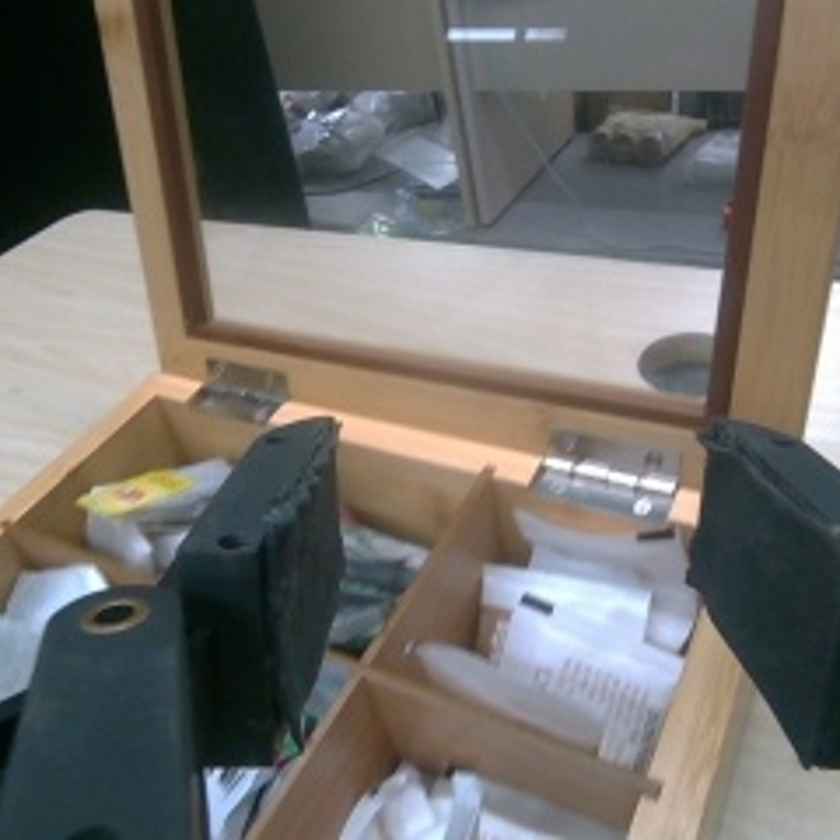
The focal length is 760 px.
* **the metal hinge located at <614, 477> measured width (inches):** 0.8
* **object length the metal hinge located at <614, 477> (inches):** 1.4
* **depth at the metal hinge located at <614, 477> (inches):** 8.3
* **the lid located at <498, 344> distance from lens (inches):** 9.1
